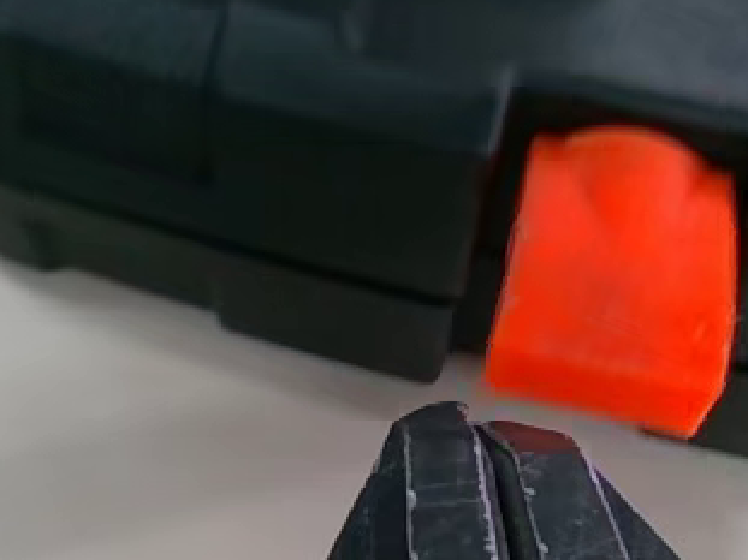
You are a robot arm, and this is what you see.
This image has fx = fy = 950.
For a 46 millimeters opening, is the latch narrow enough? Yes.
